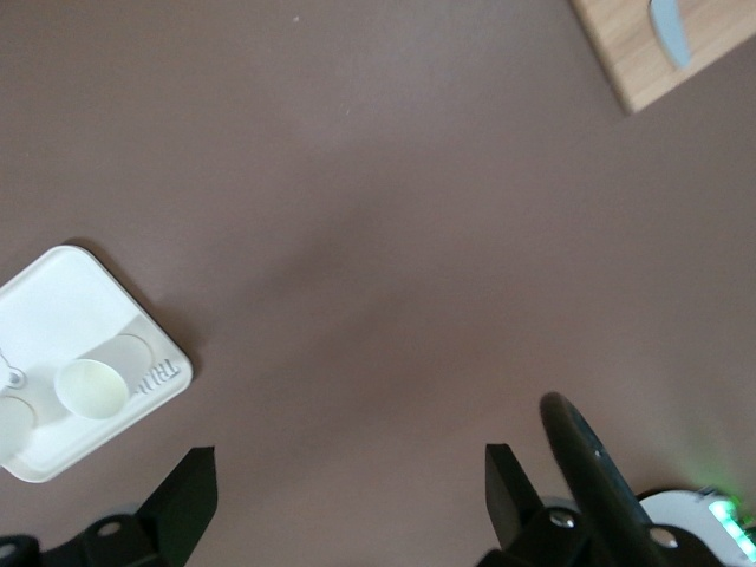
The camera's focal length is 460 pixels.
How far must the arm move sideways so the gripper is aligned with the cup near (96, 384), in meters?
0.295 m to the left or so.
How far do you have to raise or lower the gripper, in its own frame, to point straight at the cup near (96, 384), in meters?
It's 0.086 m down.
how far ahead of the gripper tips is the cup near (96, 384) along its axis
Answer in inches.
12.8 in from the fingertips.
